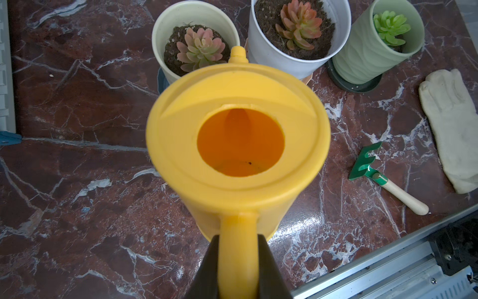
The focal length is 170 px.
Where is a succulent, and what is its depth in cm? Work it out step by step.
Pixel: (301, 23)
Opposite edges: (282, 37), (316, 14)
Size in the image = √((316 - 282)² + (37 - 14)²) = 41 px
Actual size ≈ 5.7 cm
Distance = focal length × actual size / size in the image = 170 × 5.7 / 41 = 23.6 cm
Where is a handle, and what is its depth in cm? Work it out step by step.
Pixel: (238, 260)
Opposite edges: (218, 256), (258, 256)
Size in the image = 258 - 218 = 40 px
Actual size ≈ 1.5 cm
Distance = focal length × actual size / size in the image = 170 × 1.5 / 40 = 6.4 cm
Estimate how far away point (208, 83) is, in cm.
9.1
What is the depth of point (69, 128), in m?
0.254
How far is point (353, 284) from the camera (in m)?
0.290
